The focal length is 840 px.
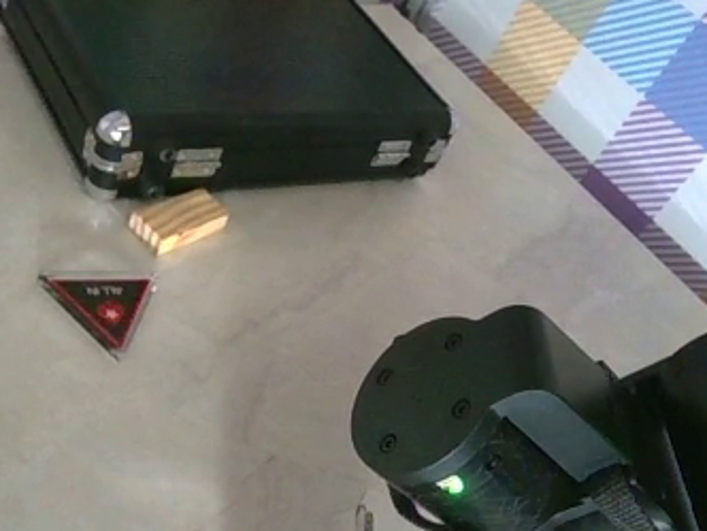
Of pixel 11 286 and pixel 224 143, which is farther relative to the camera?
pixel 224 143

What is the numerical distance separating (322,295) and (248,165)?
10.4 centimetres

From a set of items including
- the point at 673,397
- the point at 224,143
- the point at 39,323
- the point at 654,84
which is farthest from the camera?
the point at 654,84

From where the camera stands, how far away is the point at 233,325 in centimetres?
51.1

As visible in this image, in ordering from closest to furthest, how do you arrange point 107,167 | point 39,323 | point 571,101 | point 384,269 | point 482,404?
point 482,404 → point 39,323 → point 107,167 → point 384,269 → point 571,101

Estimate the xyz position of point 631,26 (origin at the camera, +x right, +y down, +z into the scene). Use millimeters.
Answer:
(277, -237, 851)

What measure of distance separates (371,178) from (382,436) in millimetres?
421

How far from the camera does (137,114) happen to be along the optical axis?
509 millimetres

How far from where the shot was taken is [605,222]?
2.607 ft

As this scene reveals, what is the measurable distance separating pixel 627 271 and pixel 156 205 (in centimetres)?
42.7

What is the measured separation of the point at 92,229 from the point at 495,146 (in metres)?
0.428

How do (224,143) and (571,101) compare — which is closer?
(224,143)

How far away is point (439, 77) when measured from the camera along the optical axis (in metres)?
0.872

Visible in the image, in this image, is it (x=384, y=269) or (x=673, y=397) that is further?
(x=384, y=269)

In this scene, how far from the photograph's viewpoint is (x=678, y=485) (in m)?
0.272

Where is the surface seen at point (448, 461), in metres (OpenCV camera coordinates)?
(0.028, 0.058, 0.243)

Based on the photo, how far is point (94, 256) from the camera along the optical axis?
508mm

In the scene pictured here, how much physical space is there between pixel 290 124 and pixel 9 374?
0.251 metres

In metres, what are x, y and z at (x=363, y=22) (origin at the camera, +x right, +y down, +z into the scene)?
(0.008, -0.205, 0.727)

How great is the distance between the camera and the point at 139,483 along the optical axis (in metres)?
0.410

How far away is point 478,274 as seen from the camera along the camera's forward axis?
0.654 metres

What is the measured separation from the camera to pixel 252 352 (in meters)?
0.502

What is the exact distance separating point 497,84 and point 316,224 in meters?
0.444
